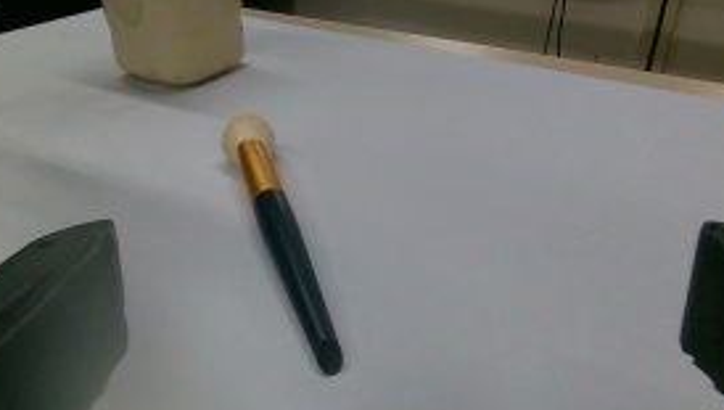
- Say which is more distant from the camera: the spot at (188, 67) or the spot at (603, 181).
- The spot at (188, 67) is the more distant one.
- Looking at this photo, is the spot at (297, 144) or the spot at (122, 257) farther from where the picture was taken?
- I think the spot at (297, 144).
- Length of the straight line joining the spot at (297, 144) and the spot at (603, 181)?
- roughly 168 millimetres
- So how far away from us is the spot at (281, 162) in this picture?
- Somewhere near 318 millimetres.
